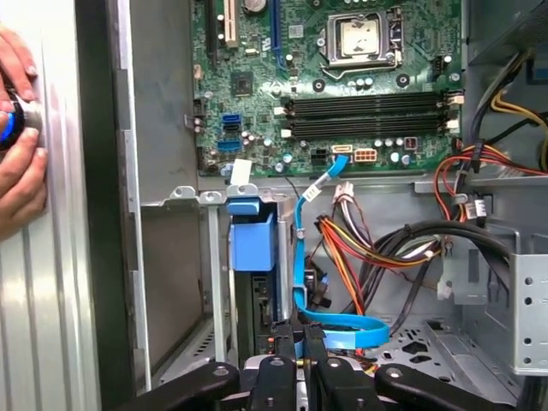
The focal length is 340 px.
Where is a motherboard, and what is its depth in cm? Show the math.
Position in the image: (305, 83)
Opposite edges: (194, 88), (461, 88)
Span in pixels = 461 − 194 = 267 px
True span ≈ 24.7 cm
Distance from the camera = focal length × true span / span in pixels = 340 × 24.7 / 267 = 31.5 cm
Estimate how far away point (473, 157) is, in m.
0.264
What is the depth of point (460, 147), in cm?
29.2
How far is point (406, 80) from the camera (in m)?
0.305
